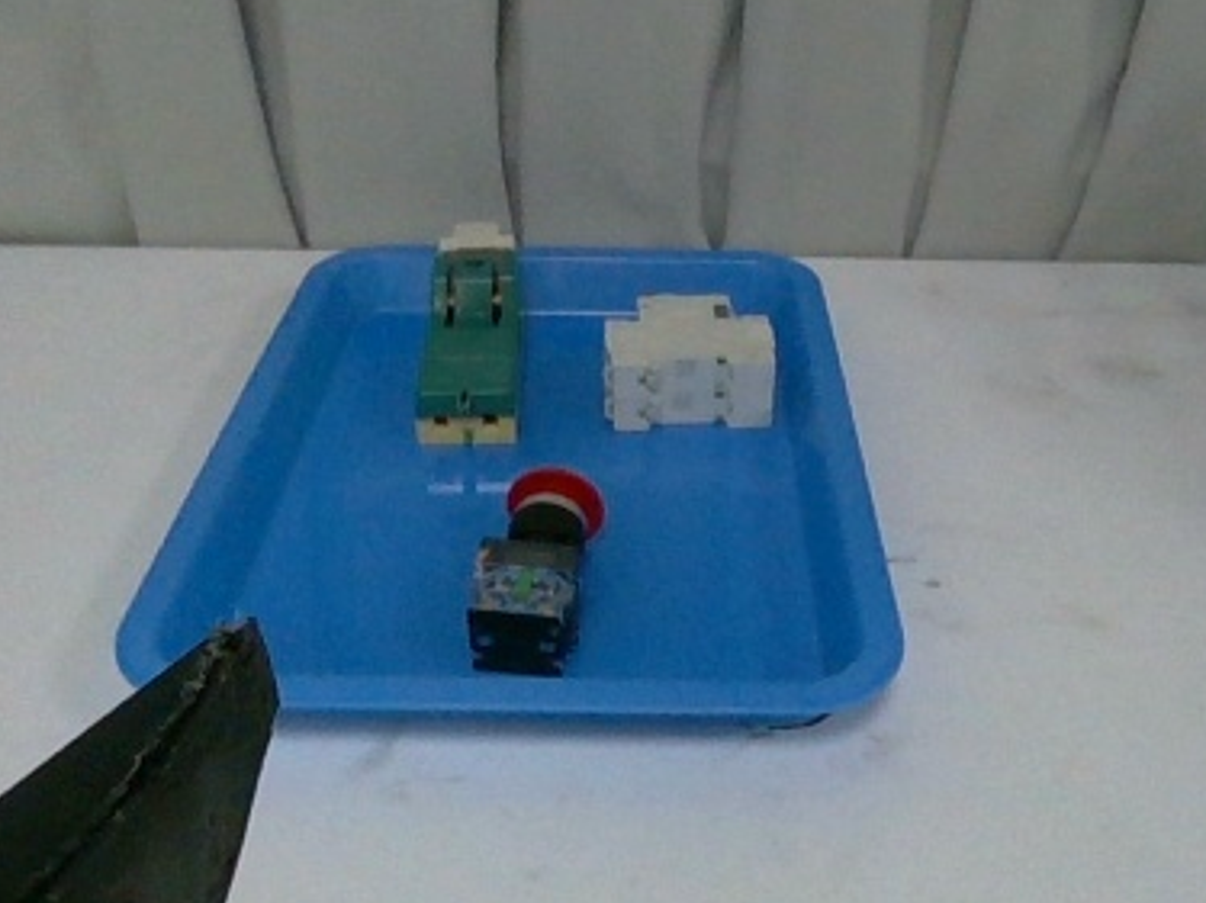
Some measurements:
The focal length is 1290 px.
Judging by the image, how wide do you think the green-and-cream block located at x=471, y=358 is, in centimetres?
4.3 centimetres
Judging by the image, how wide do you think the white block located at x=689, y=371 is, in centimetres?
7.7 centimetres
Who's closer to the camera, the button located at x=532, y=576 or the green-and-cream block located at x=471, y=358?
The button
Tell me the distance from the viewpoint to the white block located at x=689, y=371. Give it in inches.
23.3 inches
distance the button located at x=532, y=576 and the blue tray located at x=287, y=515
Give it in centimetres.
13.4 centimetres
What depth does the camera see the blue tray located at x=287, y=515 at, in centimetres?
53.6 centimetres
